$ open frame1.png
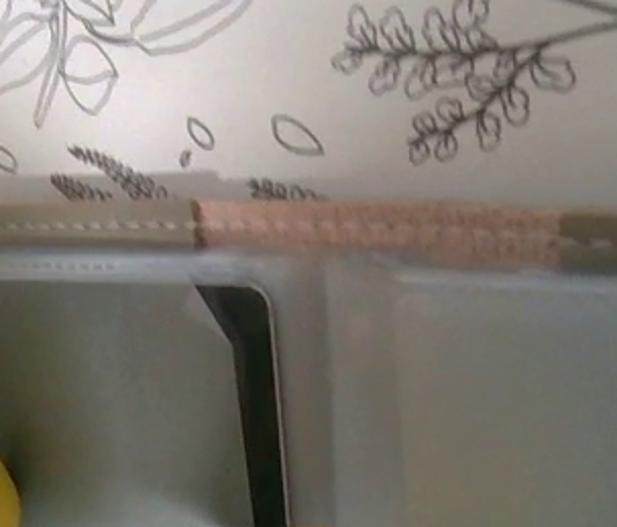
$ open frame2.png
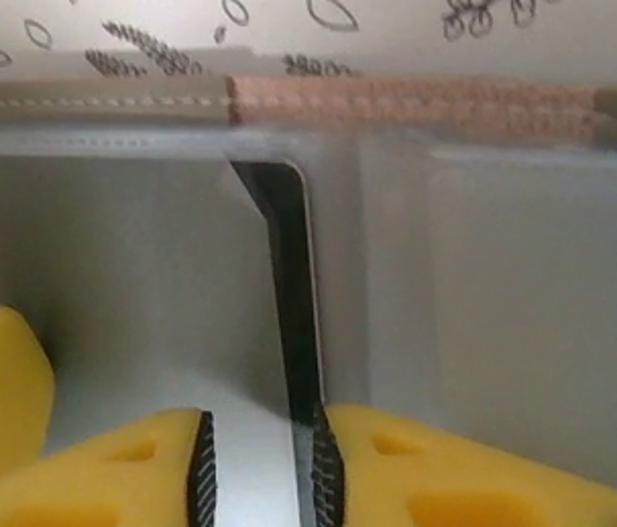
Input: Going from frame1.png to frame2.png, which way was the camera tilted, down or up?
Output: down
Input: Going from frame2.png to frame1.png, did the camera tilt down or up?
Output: up
